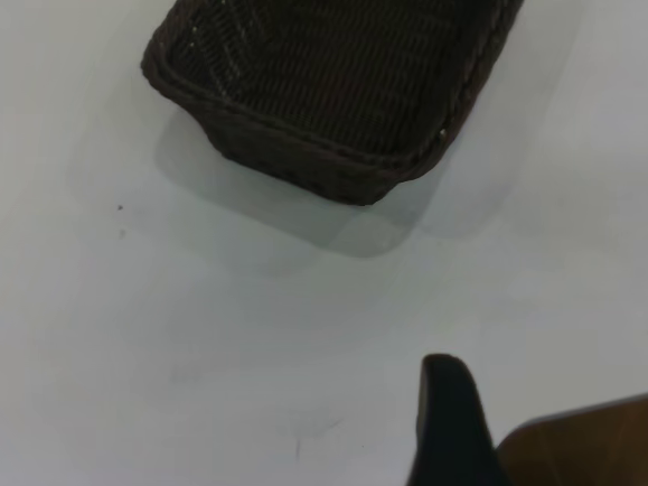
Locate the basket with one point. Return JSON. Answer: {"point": [340, 71]}
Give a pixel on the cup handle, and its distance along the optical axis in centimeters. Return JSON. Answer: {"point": null, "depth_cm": null}
